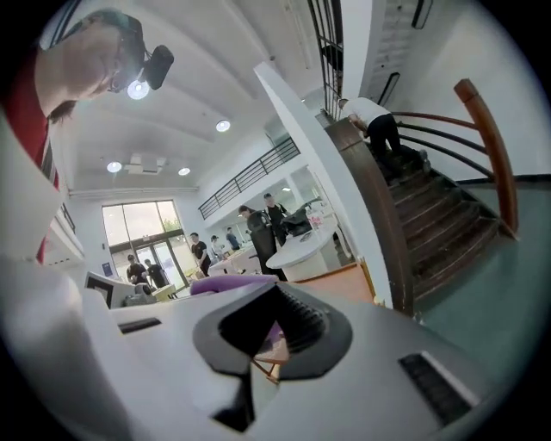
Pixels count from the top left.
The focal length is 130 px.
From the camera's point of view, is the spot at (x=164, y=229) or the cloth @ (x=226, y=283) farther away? the spot at (x=164, y=229)
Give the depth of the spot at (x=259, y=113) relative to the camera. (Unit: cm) about 441.2 cm
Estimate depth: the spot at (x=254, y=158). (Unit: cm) about 484.4 cm
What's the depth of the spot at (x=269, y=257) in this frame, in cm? about 112.1 cm
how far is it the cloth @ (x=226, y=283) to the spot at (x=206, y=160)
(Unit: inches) about 271.2 in
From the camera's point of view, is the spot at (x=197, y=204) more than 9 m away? no
